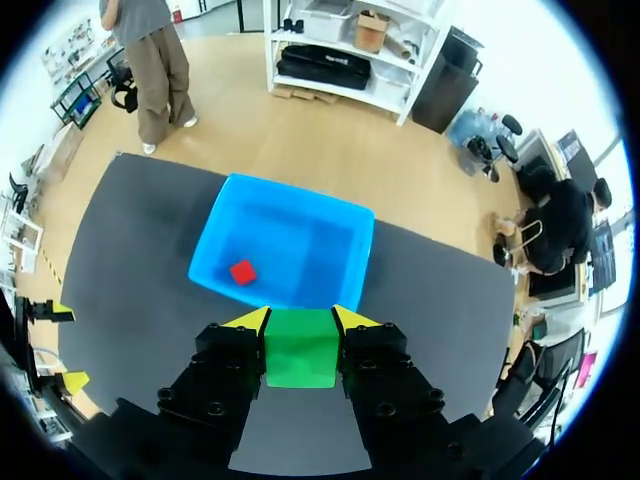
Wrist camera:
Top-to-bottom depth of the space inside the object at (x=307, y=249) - 7.0 cm
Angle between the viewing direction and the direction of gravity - 18 deg
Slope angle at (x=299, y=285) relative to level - 1 deg
